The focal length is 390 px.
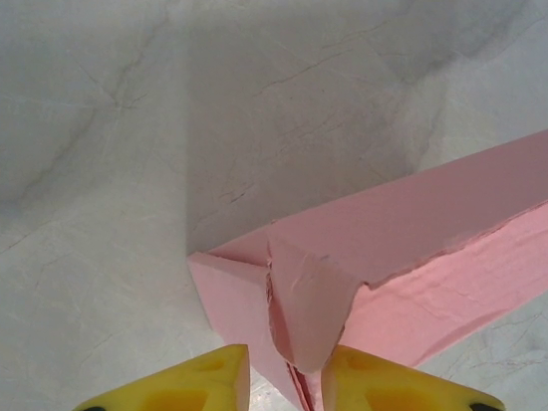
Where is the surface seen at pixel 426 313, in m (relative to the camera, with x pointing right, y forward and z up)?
(0.048, 0.120, -0.034)

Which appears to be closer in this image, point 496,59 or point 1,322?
point 1,322

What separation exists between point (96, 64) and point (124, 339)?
12.6 cm

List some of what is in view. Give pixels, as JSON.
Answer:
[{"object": "box", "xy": [447, 217]}]

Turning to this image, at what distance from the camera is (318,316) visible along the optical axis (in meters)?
0.090

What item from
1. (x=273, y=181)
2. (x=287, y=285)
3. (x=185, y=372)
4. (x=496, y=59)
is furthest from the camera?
(x=496, y=59)

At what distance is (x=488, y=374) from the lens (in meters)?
0.269

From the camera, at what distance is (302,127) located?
220 millimetres

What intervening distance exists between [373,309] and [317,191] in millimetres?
116

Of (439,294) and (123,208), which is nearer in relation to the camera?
(439,294)

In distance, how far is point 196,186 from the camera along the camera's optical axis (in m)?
0.195

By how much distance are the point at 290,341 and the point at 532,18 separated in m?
0.341

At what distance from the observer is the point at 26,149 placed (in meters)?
0.167

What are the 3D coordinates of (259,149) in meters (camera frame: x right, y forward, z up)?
(-0.008, 0.209, 0.029)

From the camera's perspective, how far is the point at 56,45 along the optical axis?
6.84 inches

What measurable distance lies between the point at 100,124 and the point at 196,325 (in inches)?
4.12

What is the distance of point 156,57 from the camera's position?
0.190m

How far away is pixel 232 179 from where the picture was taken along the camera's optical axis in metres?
0.202
